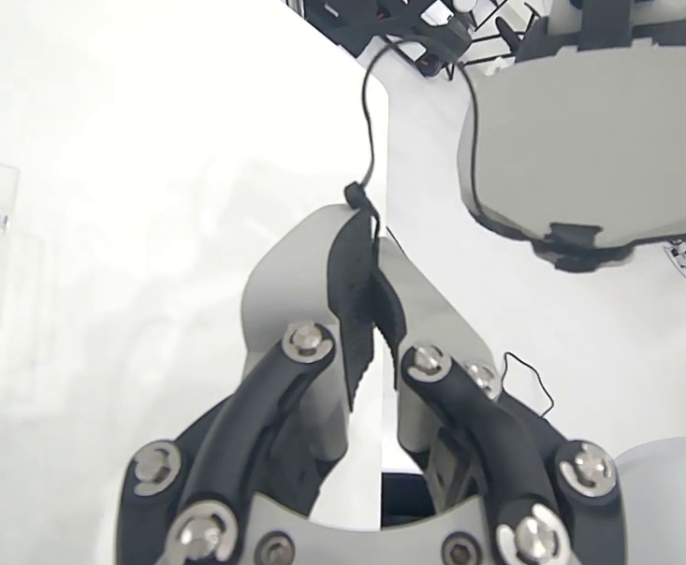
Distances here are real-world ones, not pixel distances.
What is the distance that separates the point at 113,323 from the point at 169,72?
237 mm

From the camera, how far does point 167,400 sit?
251 millimetres

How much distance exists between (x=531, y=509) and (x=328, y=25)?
1175mm

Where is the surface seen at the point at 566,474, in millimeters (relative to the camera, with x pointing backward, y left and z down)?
(-71, -35, 30)

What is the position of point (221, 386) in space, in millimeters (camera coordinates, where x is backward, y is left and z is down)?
(-273, 71, 61)

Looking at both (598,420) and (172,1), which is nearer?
(172,1)

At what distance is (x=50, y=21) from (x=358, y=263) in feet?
1.168

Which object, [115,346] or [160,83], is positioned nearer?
[115,346]

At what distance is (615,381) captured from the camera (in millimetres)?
2374

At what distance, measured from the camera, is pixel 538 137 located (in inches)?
3.55

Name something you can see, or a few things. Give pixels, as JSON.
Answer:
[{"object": "strap", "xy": [367, 119]}]

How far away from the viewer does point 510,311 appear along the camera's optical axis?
2.112 meters

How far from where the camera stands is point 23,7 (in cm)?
30.9

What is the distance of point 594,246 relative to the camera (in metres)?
0.080

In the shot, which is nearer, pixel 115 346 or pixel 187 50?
pixel 115 346

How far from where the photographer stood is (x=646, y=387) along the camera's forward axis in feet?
8.351

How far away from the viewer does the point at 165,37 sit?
0.389 meters

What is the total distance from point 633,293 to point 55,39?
3670 mm
